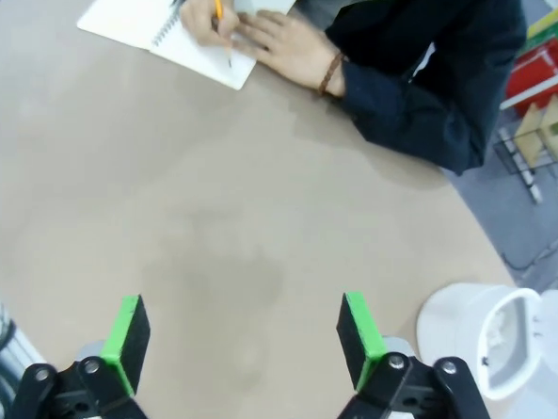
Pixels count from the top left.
| deeper of the point at [352, 17] and the point at [106, 194] | The point at [352, 17] |
| camera-to-point at [54, 151] distance | 37 centimeters |
| measured depth of the point at [210, 274] | 40 centimeters |
| the point at [335, 91] distance from lens | 41 centimeters |
| the point at [204, 149] ↔ the point at [352, 17] distance | 29 centimeters |
